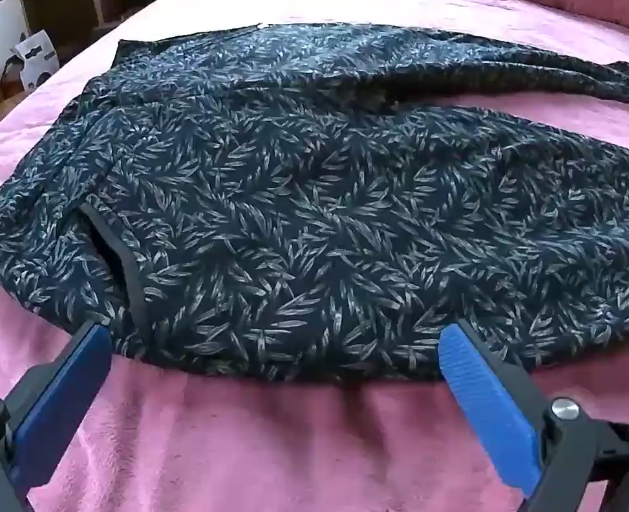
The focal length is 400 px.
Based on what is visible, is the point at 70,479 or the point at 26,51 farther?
the point at 26,51

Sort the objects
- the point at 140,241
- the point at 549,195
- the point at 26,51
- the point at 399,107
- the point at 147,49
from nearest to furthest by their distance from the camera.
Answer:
the point at 140,241 < the point at 549,195 < the point at 399,107 < the point at 147,49 < the point at 26,51

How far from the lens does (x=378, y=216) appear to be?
0.765ft

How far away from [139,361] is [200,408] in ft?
0.12

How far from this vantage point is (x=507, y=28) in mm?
581

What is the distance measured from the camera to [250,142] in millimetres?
266

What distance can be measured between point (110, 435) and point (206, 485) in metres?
0.05

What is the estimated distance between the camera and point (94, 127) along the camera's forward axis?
0.27m

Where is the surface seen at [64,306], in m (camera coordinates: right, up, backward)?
(-0.120, -0.027, -0.168)

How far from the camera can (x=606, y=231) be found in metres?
0.23

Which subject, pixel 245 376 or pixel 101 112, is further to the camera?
pixel 101 112

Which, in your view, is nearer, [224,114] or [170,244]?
[170,244]

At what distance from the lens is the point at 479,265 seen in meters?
0.21

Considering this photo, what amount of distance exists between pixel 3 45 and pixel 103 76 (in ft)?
4.56

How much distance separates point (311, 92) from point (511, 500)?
0.972 ft

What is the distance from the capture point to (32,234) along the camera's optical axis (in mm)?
207

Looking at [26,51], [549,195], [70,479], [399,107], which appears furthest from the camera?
[26,51]

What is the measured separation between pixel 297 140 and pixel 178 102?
4.53 inches

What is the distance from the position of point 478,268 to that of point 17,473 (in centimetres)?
21.7

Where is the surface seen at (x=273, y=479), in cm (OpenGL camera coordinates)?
(-1.4, -8.7, -13.8)

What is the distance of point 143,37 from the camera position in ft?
1.75

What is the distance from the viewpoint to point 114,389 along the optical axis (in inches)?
6.24

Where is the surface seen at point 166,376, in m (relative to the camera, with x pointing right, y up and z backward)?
(-0.065, -0.055, -0.165)
